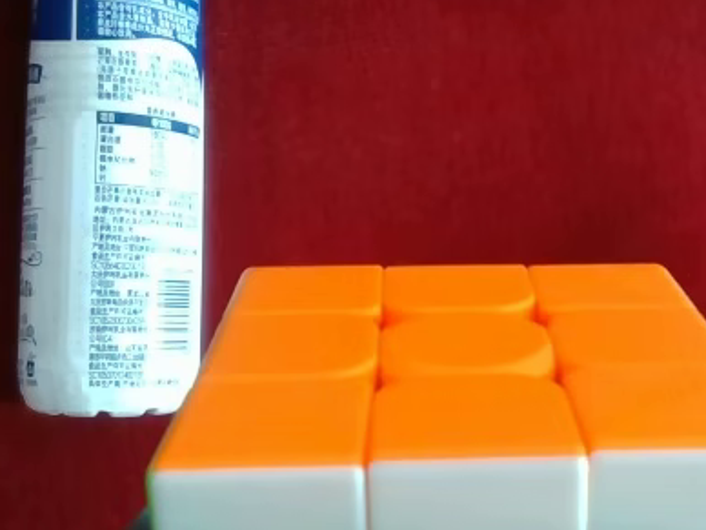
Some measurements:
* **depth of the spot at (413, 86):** 44.8 centimetres
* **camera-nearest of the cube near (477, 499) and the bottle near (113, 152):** the cube
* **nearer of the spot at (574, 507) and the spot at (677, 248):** the spot at (574, 507)
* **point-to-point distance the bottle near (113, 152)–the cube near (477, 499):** 24.3 centimetres
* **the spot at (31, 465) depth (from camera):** 34.5 centimetres
